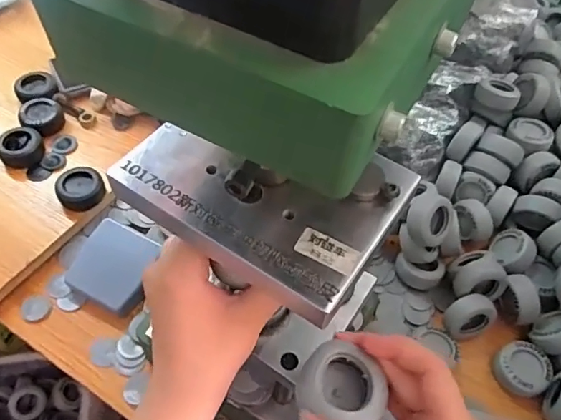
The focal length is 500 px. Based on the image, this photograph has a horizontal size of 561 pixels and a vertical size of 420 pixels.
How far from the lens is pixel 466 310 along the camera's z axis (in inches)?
18.09

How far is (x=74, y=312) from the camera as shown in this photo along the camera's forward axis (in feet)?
1.529

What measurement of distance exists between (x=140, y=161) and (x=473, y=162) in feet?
1.348

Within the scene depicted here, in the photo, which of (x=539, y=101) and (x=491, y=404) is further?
(x=539, y=101)

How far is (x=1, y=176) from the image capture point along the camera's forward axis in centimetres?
52.3

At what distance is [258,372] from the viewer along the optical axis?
1.236 feet

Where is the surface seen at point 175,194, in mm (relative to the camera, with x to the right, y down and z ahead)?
(-52, -8, 247)

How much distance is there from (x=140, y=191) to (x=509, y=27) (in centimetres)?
52.0

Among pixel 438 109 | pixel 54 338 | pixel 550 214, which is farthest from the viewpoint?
pixel 438 109

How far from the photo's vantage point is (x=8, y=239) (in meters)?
0.474

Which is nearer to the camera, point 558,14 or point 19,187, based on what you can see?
point 19,187

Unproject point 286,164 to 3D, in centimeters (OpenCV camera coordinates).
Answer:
(0.2, -1.7, 18.4)

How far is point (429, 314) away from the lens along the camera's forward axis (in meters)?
0.493

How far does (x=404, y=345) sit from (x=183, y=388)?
0.121 meters

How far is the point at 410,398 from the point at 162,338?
0.443 feet

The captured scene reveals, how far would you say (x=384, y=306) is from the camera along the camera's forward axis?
1.623 feet

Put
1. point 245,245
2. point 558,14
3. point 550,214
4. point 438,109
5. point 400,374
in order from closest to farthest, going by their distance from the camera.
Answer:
point 245,245, point 400,374, point 550,214, point 438,109, point 558,14

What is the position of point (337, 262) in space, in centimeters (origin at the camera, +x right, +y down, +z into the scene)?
(2.6, 2.5, 23.3)

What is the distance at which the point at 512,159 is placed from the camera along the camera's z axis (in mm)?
535

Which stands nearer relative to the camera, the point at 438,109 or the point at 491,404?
the point at 491,404

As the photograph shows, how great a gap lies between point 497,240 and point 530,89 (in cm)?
17.9

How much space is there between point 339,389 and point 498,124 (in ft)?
1.410

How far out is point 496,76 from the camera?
600 mm
